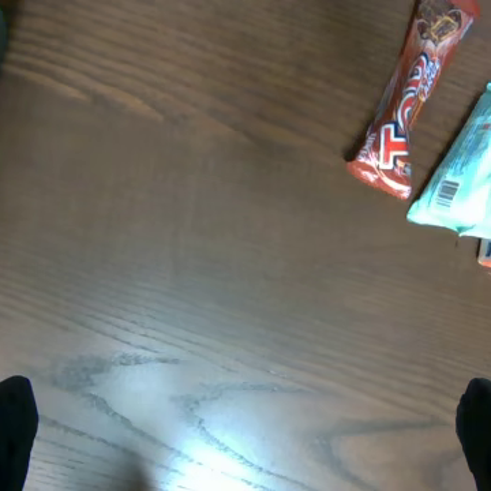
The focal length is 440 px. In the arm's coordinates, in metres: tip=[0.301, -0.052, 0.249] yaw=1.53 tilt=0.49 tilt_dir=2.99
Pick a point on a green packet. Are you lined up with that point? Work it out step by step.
Green packet: pixel (465, 203)
Going straight down, the gripper lands at: (224, 297)
Gap right in the image ≈ 0.179 m
Gap up in the image ≈ 0.074 m
Image right, in the arm's axes = (cos(yaw), sin(yaw)) = (cos(1.53), sin(1.53)) = (0.041, 0.999)
Image up, in the arm's axes = (-sin(yaw), cos(yaw)) = (-0.999, 0.041)
Move = gap right × image right + gap up × image up = 0.179 × (0.041, 0.999) + 0.074 × (-0.999, 0.041) = (-0.067, 0.182) m
Target = tip + move = (0.301, -0.052) + (-0.067, 0.182) = (0.234, 0.130) m
Distance to move = √((-0.067)² + 0.182²) = 0.194 m
Lined up (within 0.02 m)? 0.194 ≥ 0.02, so no
